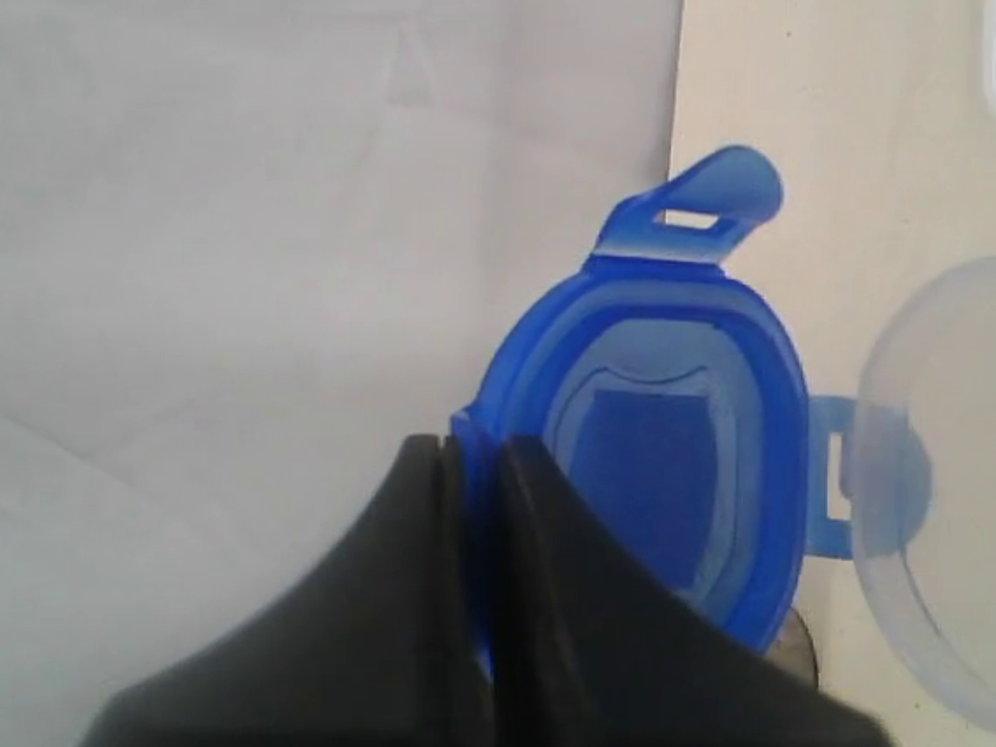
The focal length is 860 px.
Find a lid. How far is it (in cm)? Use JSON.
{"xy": [949, 473], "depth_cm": 33.6}
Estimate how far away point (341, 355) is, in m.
0.442
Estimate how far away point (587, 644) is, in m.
0.067
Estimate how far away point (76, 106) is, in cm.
40.8
